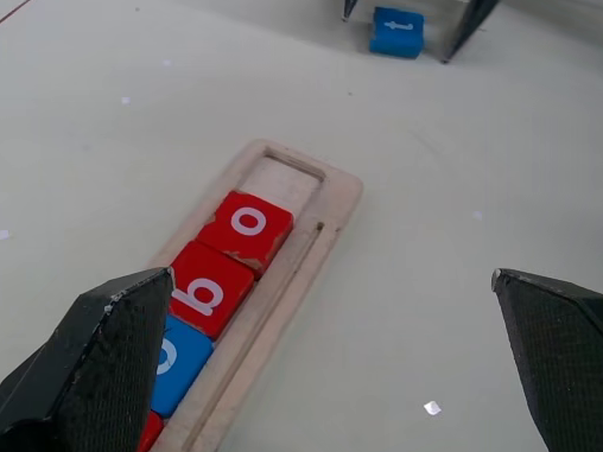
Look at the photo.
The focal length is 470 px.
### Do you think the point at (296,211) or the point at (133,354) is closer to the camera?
That would be the point at (133,354).

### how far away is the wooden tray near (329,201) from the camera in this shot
Close to 21.2 cm.

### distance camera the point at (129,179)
21.5 cm.

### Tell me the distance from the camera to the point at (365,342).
I'd say 18.0 cm.

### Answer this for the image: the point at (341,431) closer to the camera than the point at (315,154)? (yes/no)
yes

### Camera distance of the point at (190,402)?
Somewhere near 16.0 cm.

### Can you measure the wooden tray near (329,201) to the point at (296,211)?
Looks like 1.6 cm.

